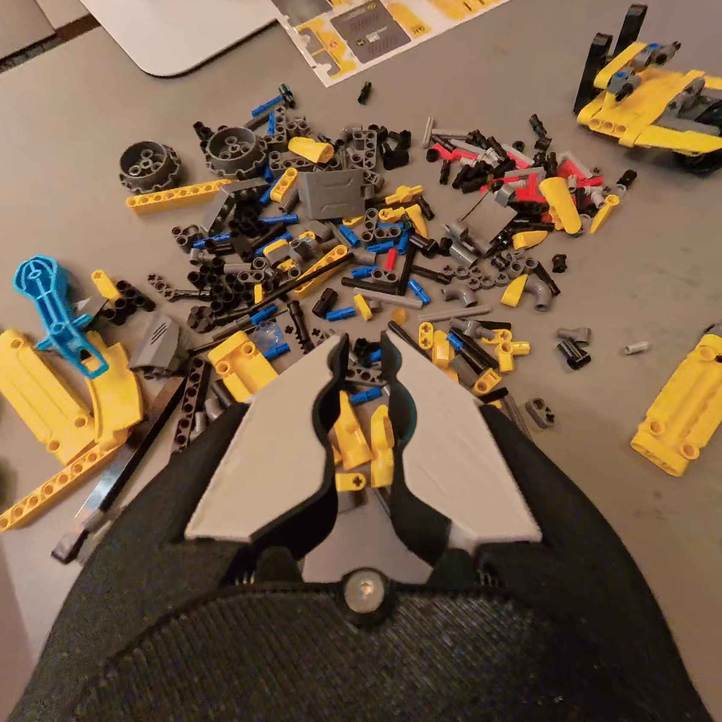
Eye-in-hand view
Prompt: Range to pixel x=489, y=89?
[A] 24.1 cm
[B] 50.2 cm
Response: A

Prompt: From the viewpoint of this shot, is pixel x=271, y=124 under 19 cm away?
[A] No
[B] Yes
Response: A

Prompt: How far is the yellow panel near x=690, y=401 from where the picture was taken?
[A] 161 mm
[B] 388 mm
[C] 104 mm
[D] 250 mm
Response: A

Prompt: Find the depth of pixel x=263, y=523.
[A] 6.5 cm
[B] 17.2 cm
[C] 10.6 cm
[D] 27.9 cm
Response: A

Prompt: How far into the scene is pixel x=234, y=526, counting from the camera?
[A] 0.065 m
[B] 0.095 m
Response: A

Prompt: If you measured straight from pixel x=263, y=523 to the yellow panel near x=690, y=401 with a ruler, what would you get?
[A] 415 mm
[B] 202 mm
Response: B

